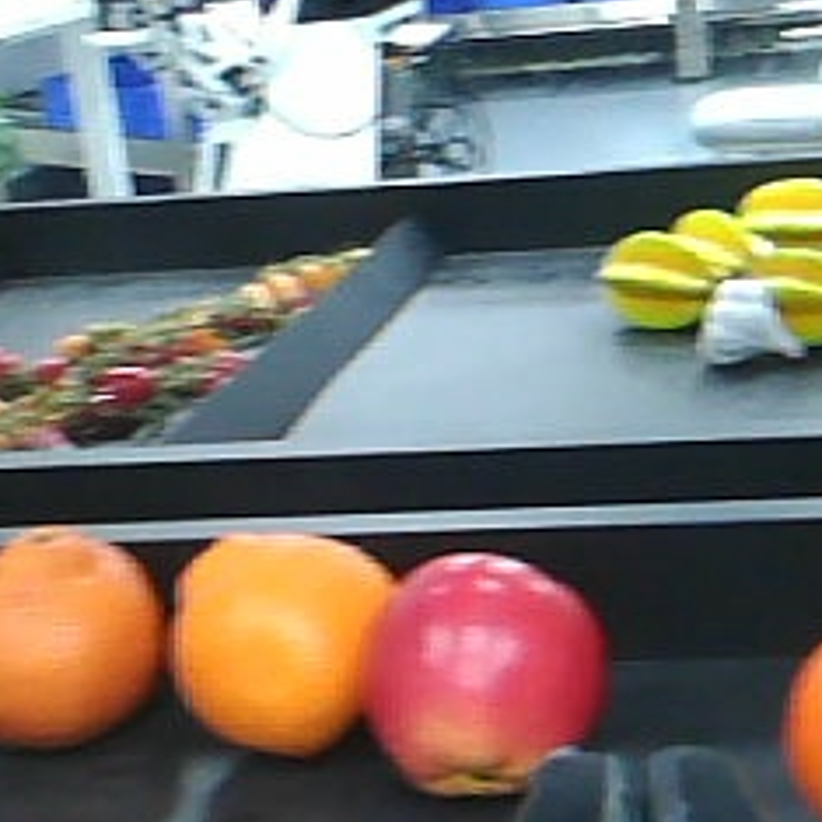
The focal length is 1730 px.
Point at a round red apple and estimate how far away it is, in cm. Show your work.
Position in the image: (473, 666)
Edges: (487, 554), (487, 792)
Span in the image = 792 - 554 = 238 px
Physical span ≈ 9.2 cm
Distance from the camera = focal length × physical span / span in the image = 1730 × 9.2 / 238 = 66.9 cm
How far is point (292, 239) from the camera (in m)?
1.620
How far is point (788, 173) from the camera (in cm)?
153.7
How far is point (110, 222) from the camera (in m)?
1.635
